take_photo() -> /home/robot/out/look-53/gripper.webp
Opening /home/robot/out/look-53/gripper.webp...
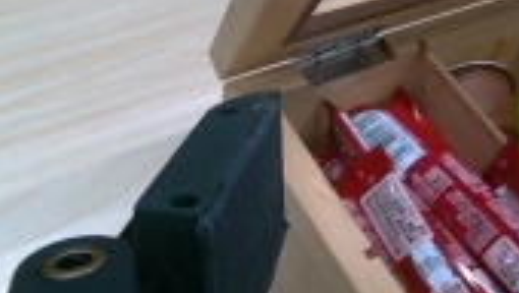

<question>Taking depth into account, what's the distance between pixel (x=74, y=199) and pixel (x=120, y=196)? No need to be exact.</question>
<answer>17 millimetres</answer>
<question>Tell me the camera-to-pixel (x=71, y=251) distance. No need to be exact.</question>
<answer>76 millimetres</answer>
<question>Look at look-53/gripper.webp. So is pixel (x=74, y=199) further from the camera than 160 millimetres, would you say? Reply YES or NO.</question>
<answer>YES</answer>
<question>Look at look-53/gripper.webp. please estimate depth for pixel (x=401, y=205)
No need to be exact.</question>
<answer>203 millimetres</answer>
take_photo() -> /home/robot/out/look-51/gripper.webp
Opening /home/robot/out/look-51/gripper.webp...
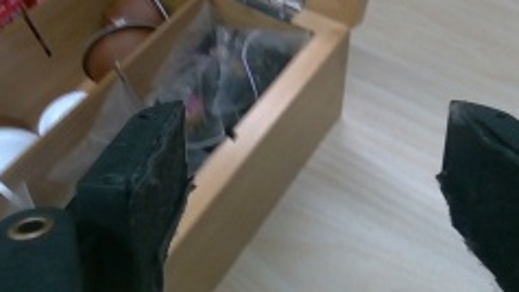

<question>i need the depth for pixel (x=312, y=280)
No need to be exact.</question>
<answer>239 millimetres</answer>
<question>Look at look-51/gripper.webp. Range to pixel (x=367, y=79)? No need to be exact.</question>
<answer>299 millimetres</answer>
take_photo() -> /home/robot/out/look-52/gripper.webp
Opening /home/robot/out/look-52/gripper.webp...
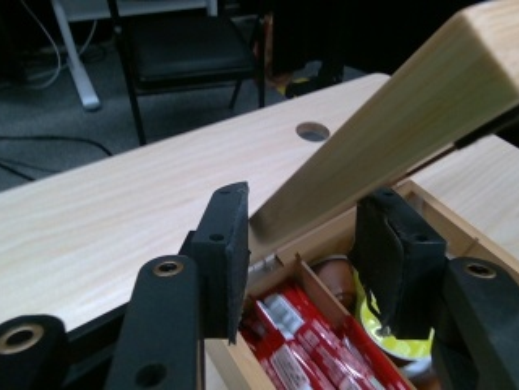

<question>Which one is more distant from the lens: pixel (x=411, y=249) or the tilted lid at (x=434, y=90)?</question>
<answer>pixel (x=411, y=249)</answer>
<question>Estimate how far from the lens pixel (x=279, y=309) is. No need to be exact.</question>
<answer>247 millimetres</answer>
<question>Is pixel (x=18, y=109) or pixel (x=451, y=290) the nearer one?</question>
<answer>pixel (x=451, y=290)</answer>
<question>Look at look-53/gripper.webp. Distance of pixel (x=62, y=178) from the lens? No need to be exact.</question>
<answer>297 millimetres</answer>
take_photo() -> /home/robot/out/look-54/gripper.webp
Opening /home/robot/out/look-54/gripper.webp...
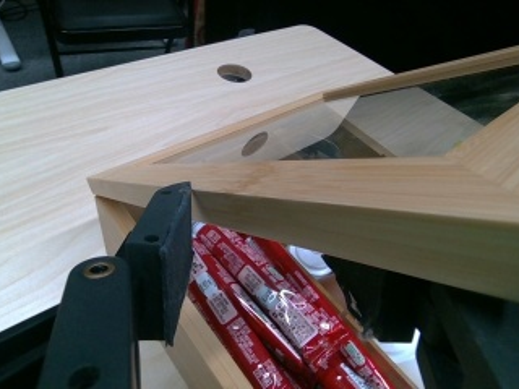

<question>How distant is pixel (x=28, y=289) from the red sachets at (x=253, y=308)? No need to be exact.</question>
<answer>171 millimetres</answer>
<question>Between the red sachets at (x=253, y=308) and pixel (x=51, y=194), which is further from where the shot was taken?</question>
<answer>pixel (x=51, y=194)</answer>
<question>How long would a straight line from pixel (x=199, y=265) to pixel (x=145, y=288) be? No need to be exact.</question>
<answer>128 millimetres</answer>
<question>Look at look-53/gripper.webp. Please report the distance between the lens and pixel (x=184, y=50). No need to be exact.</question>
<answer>348 millimetres</answer>
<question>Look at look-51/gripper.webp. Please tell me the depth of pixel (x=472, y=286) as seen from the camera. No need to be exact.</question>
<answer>230 millimetres</answer>
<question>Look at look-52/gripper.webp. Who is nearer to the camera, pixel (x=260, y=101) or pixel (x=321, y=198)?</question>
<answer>pixel (x=321, y=198)</answer>
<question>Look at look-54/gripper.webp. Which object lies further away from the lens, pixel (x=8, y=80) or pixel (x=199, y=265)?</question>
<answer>pixel (x=8, y=80)</answer>
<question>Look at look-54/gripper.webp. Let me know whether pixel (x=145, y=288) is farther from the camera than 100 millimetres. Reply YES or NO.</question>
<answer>NO</answer>
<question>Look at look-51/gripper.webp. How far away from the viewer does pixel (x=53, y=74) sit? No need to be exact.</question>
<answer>278 millimetres</answer>
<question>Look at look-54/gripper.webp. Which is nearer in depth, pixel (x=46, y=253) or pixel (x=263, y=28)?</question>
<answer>pixel (x=46, y=253)</answer>
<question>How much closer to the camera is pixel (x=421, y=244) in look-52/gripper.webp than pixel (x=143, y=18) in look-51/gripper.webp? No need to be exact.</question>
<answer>197 millimetres</answer>
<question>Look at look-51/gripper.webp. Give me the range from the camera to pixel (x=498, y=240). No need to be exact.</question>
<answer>81 millimetres</answer>
